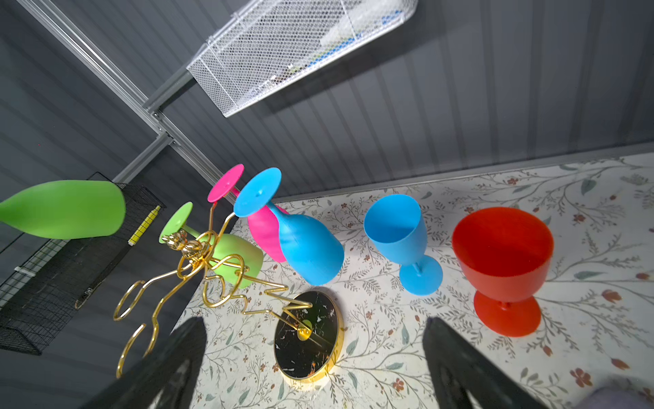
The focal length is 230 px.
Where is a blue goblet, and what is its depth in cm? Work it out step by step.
Location: (393, 222)
Edges: (384, 197), (419, 295)
Apparent size = √((419 − 384)² + (295 − 197)²) = 104 px
Physical size ≈ 18.4 cm
Distance from the camera = focal length × physical size / apparent size = 230 × 18.4 / 104 = 40.7 cm
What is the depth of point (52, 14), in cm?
59.3
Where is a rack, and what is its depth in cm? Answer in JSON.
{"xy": [280, 39], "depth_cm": 37.2}
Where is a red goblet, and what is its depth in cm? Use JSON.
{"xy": [502, 242], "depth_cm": 27.7}
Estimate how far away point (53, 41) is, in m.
0.612
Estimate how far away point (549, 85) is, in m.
0.372
